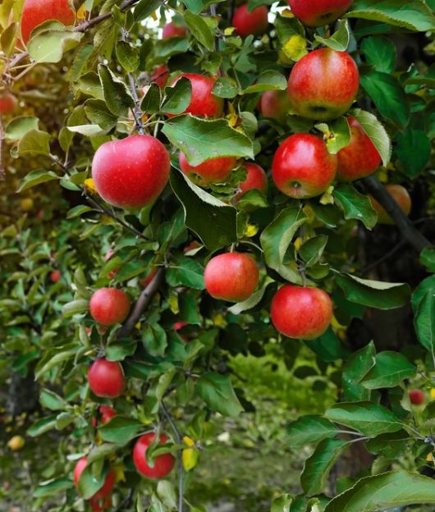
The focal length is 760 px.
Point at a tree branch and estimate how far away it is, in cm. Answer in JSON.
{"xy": [396, 213], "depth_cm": 113.0}
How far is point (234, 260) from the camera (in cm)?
86.7
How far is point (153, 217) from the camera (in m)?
1.034
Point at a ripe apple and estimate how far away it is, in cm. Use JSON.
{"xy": [130, 171], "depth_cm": 72.8}
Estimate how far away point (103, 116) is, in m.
0.736
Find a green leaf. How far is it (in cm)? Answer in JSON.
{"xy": [206, 139], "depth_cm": 69.1}
